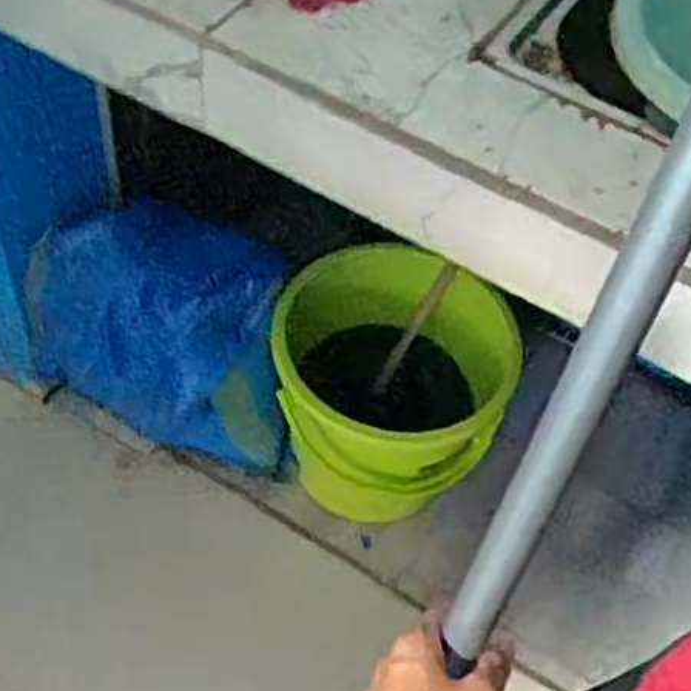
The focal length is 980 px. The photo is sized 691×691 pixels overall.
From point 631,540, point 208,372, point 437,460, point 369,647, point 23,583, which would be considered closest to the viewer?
point 437,460

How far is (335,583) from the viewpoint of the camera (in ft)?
6.703

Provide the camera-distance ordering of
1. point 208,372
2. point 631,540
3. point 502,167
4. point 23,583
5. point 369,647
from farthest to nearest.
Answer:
point 369,647 → point 23,583 → point 631,540 → point 208,372 → point 502,167

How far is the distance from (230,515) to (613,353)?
1603 millimetres

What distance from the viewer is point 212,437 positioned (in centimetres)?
143.8

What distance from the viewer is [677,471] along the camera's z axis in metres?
1.497

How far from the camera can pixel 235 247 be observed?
127.6 centimetres

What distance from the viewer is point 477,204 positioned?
0.752 metres

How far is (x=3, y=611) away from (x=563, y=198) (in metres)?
1.509

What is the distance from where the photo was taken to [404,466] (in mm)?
1272

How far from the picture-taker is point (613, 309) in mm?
419

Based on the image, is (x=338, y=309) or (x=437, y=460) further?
(x=338, y=309)

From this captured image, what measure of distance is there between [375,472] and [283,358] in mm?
194

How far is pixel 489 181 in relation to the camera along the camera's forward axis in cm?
73.7

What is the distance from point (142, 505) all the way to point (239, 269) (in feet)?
2.606

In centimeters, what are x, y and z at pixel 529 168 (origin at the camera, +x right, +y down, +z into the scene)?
(13.7, -13.2, 73.2)

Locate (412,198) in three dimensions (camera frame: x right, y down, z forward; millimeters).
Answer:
(53, -117, 772)

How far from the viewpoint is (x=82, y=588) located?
1.893 m

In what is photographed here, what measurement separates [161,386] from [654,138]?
0.823m

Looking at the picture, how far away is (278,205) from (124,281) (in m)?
0.235

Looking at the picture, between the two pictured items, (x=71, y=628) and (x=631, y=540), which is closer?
(x=631, y=540)

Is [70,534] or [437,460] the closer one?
[437,460]

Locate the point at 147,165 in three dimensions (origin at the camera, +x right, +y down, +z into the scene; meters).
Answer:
(-0.248, -0.225, 1.210)
